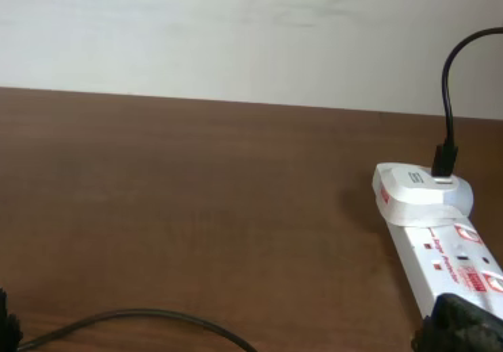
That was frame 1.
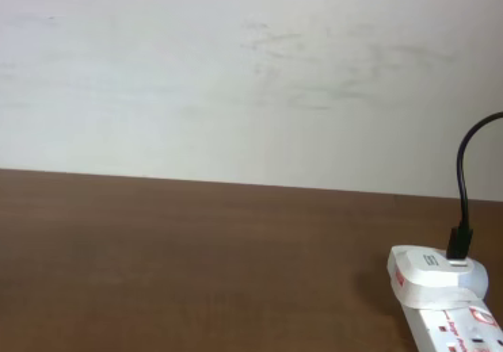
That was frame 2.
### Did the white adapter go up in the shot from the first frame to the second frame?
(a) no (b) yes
a

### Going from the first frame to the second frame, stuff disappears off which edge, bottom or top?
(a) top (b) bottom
b

